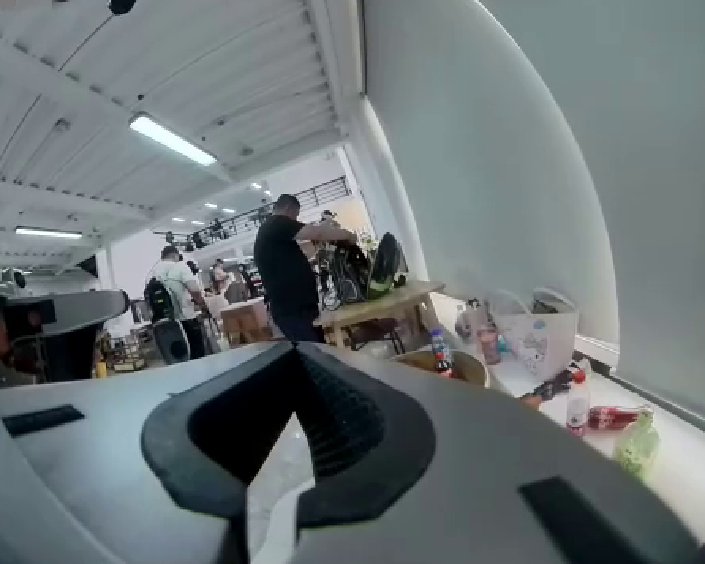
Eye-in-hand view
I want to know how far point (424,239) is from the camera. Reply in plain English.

Point (424,239) sits 220.3 centimeters from the camera.

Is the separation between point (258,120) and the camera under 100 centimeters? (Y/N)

N

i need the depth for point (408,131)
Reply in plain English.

Point (408,131) has a depth from the camera of 148.4 centimeters.

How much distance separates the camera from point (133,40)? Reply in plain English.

Seen from the camera, point (133,40) lies at a depth of 61.9 centimeters.

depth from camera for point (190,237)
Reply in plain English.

Point (190,237) appears at a camera distance of 358.9 centimeters.

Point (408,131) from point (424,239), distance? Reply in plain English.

Point (424,239) lies at a distance from point (408,131) of about 99.3 centimeters.

